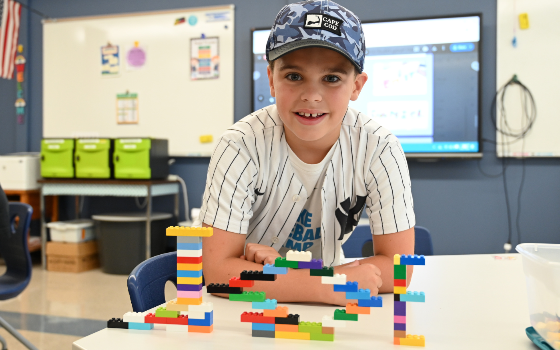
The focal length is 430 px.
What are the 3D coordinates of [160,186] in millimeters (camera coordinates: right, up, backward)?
(-1035, -95, -3714)

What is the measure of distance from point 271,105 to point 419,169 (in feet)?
8.61

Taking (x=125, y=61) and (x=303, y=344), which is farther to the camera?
(x=125, y=61)

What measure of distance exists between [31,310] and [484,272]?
269 centimetres

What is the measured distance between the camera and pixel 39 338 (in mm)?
2271

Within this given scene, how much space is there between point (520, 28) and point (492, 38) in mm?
206

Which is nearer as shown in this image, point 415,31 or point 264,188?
point 264,188

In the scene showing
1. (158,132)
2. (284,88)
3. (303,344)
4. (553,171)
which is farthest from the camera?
(158,132)

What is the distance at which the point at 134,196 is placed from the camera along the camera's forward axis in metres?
4.11

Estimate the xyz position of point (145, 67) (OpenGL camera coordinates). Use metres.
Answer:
(-1.29, 1.03, -4.08)

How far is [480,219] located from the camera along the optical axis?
3445mm

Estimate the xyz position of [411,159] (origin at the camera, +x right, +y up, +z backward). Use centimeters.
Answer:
(109, 13, -351)

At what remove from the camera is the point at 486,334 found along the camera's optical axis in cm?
70

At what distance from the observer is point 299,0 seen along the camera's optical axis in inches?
144

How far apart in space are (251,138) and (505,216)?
9.90ft

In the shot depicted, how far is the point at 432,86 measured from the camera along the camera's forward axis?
10.9ft

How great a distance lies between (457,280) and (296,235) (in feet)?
1.39

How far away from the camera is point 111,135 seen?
13.7ft

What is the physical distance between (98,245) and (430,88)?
317 centimetres

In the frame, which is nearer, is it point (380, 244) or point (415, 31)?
point (380, 244)

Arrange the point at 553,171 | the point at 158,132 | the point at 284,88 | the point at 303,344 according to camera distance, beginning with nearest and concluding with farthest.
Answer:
the point at 303,344
the point at 284,88
the point at 553,171
the point at 158,132

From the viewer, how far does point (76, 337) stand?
2257mm

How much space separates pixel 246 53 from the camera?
3848mm
